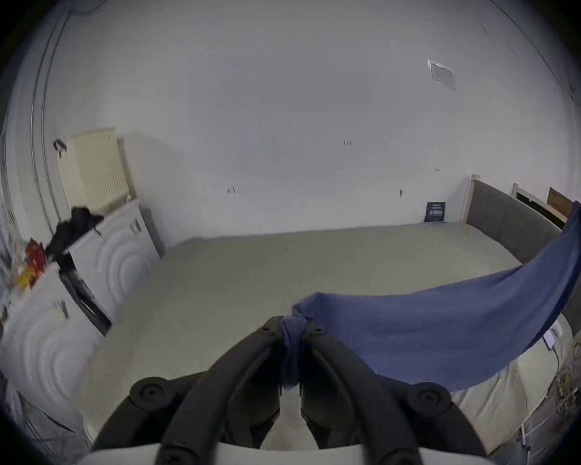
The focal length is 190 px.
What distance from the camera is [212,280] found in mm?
727

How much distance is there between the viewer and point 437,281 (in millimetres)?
569

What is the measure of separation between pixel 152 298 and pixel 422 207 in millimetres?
1556

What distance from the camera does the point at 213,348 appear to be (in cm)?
44.8

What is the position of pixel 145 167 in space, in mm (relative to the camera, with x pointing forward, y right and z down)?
(906, -905, -417)

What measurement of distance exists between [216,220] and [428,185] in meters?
1.325

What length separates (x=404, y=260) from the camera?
716 millimetres

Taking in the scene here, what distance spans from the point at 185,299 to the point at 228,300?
0.611 feet

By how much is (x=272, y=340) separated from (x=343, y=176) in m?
0.979

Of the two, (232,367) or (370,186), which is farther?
(370,186)

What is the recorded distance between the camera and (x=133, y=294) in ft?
2.132

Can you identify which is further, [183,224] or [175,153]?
[183,224]

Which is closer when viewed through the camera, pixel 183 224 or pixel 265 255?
pixel 265 255

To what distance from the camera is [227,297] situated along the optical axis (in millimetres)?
637

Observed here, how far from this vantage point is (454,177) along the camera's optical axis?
2.956ft

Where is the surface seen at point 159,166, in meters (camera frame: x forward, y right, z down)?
(0.910, -0.783, -0.404)

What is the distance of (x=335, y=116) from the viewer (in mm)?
809

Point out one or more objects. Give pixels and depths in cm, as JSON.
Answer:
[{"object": "bed", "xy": [249, 279], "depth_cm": 72.1}]
